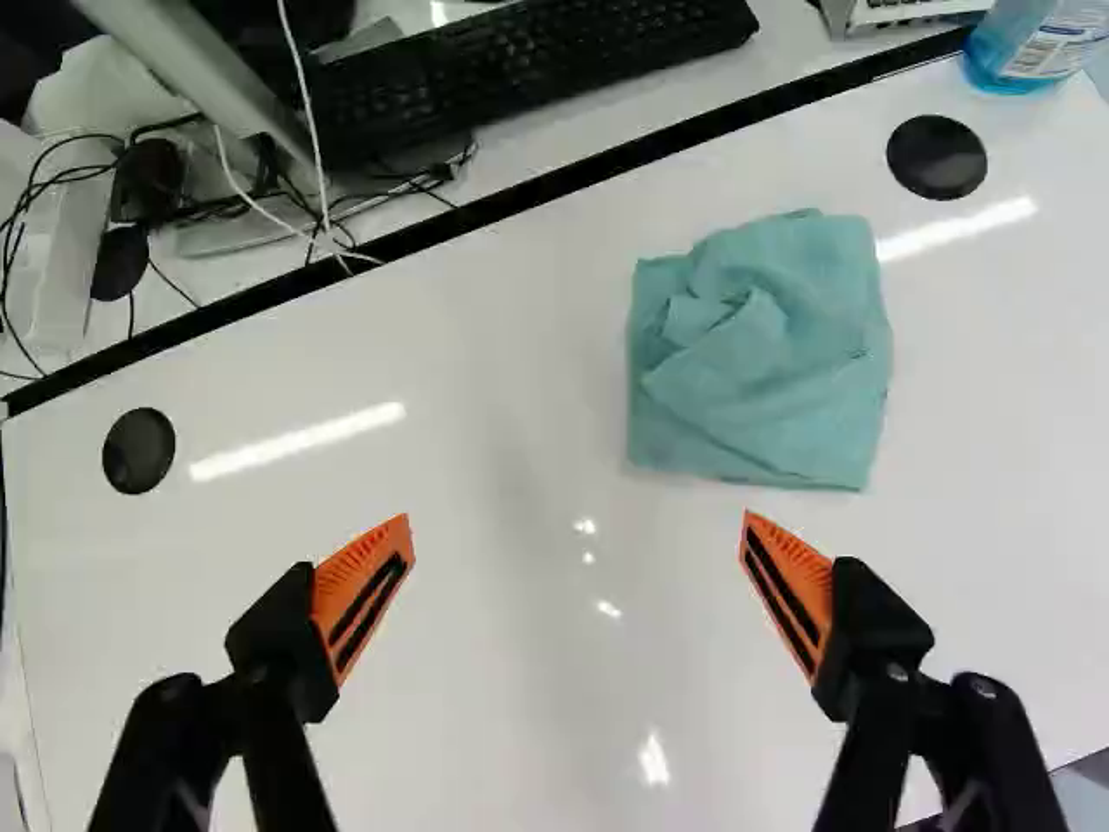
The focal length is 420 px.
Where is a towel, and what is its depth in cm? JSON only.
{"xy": [759, 354], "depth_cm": 32.3}
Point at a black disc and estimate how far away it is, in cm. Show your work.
Position in the image: (936, 156)
Edge pixels: (886, 157), (985, 157)
Size in the image = 985 - 886 = 99 px
Real size ≈ 9.0 cm
Depth = focal length × real size / size in the image = 420 × 9.0 / 99 = 38.2 cm
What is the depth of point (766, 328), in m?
0.312
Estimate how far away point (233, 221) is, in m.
0.425
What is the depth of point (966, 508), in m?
0.325
